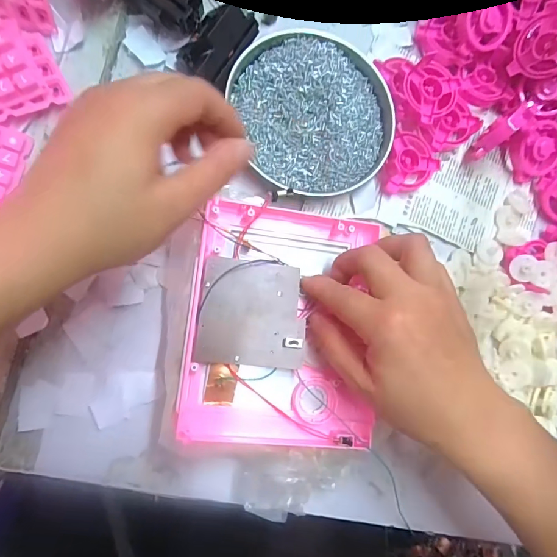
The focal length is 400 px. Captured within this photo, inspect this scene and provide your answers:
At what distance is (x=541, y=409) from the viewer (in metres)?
0.35

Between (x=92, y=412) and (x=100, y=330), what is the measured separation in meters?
0.06

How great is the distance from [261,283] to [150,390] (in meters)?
0.11

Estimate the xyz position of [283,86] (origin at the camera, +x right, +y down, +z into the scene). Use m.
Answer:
(0.004, -0.155, 0.325)

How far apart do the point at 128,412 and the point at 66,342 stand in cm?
6.8

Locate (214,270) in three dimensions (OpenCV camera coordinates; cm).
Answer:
(-4.4, -0.6, 27.9)

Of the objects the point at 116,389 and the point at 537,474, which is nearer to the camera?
the point at 537,474

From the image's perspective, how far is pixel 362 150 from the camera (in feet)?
1.09

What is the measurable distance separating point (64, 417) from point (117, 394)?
39 millimetres

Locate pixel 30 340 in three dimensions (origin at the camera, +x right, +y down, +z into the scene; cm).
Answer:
(-17.8, 4.5, 29.0)

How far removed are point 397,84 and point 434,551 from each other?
63.7 cm

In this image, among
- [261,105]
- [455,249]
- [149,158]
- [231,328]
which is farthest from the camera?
[455,249]

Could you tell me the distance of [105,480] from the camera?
289mm

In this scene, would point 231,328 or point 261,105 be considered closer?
point 231,328

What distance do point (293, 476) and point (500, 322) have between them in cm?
21.9

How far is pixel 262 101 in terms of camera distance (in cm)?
32.4

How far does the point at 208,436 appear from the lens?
0.27m

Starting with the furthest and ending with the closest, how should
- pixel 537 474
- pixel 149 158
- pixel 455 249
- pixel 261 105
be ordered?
1. pixel 455 249
2. pixel 261 105
3. pixel 537 474
4. pixel 149 158

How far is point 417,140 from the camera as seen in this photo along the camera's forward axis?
0.34 meters

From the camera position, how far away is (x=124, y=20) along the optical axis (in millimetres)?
317

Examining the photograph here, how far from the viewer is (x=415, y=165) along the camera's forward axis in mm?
345

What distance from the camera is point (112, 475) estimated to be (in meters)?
0.29
